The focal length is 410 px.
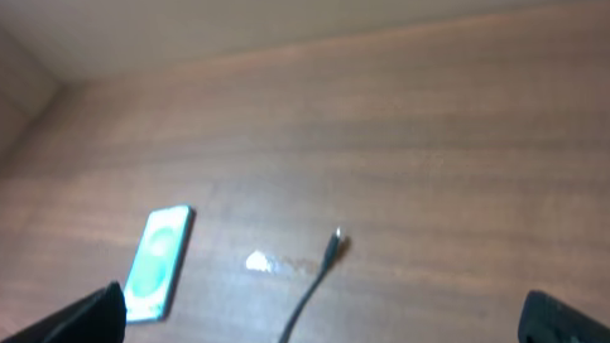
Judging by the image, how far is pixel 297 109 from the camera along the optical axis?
57.6 cm

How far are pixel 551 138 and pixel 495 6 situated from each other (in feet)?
0.765

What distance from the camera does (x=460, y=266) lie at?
356 mm

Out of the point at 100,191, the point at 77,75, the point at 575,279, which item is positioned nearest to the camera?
the point at 575,279

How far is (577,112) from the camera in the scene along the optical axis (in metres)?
0.393

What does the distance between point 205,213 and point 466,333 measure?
1.099 feet

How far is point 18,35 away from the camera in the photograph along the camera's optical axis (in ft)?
2.922

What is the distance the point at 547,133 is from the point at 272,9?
44.2 cm

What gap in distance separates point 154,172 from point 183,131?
0.079 metres

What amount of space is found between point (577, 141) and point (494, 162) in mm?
77

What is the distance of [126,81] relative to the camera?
0.858 metres

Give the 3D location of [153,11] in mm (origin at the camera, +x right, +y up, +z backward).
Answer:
(-266, 281, -721)

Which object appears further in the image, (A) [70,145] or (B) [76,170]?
(A) [70,145]

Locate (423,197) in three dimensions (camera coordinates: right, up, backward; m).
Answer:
(0.121, -0.026, -0.411)

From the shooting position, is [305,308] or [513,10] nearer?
[305,308]

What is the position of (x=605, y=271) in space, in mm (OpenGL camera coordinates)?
(233, -78, -307)

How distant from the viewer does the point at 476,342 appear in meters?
0.317

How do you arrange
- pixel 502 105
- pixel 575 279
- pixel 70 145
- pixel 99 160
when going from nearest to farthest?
pixel 575 279 → pixel 502 105 → pixel 99 160 → pixel 70 145

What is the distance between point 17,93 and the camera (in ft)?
2.973

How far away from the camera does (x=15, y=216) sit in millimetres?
714

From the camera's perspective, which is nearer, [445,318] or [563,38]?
[445,318]

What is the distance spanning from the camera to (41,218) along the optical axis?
680 mm

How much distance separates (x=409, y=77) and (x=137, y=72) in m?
0.601
